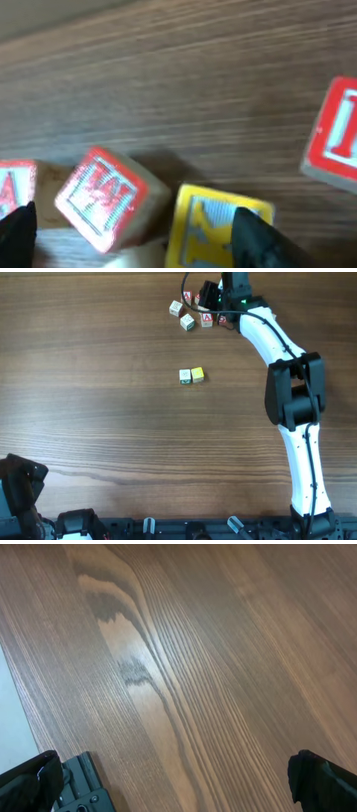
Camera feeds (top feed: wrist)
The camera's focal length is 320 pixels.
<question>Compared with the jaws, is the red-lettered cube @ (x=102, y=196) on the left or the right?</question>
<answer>Left.</answer>
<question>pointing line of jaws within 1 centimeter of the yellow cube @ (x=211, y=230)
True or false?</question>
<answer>False.</answer>
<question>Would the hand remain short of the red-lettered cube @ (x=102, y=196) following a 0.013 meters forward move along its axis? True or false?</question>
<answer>True.</answer>
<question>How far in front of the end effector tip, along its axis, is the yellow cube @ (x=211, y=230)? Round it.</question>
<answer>1 centimeter.</answer>
